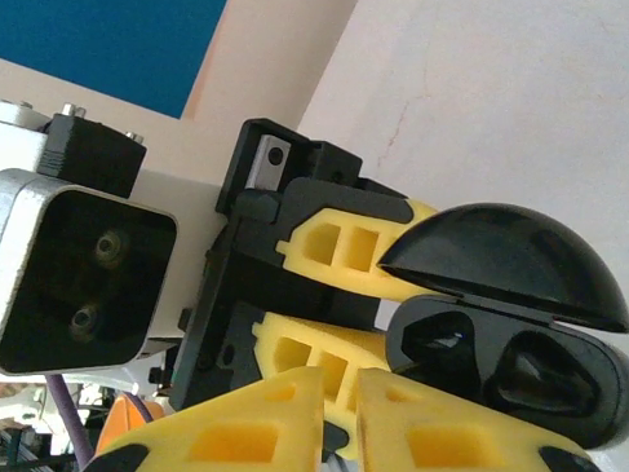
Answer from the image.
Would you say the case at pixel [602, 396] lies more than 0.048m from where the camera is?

yes

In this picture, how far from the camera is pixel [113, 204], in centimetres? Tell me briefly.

The camera is separated from pixel [113, 204] by 11.9cm.

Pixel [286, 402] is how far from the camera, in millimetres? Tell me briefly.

Looking through the camera, pixel [286, 402] is about 77mm away.

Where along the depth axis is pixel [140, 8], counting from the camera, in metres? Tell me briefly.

Measured from the camera, pixel [140, 8] is 0.586m away.

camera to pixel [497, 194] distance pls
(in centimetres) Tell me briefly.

The camera is separated from pixel [497, 194] by 35.9cm.

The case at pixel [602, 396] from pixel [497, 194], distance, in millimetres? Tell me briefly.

Measured point to point, the case at pixel [602, 396] and pixel [497, 194] are 293mm apart.

